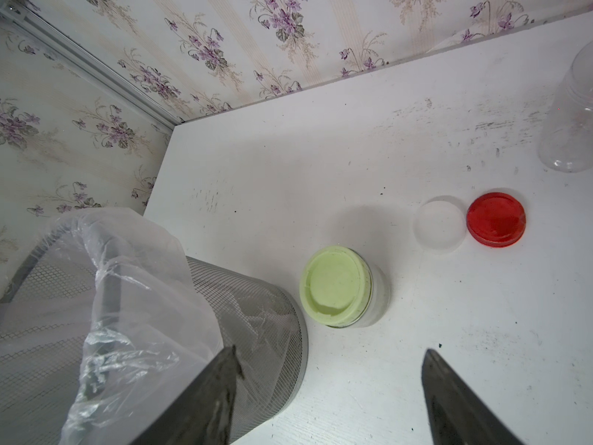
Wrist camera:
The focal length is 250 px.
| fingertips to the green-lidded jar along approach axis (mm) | 144 |
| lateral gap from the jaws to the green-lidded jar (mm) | 18 to the right |
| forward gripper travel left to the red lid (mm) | 220 |
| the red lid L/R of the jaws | right |
